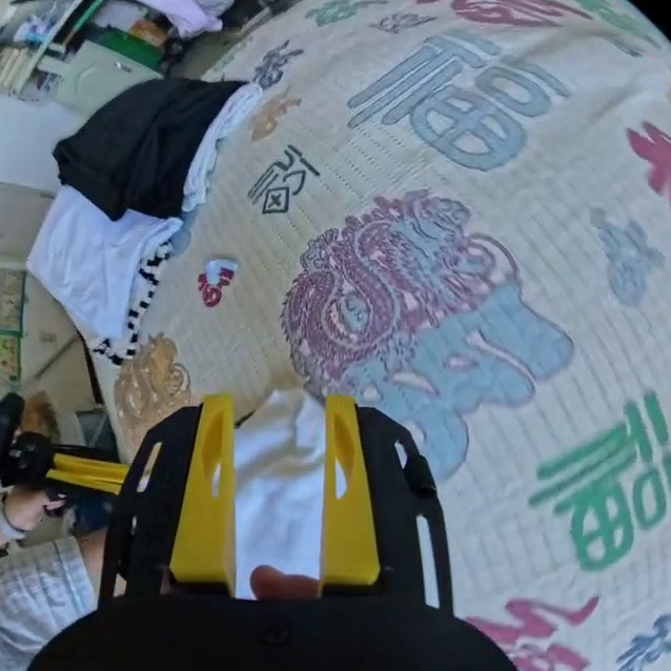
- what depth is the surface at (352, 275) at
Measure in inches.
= 6.7
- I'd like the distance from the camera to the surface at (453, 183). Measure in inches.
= 5.9
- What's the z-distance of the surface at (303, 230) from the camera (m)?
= 0.189
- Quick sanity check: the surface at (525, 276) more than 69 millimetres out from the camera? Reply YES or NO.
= YES
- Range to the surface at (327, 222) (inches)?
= 7.1
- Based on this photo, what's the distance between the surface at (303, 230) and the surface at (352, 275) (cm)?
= 4.8
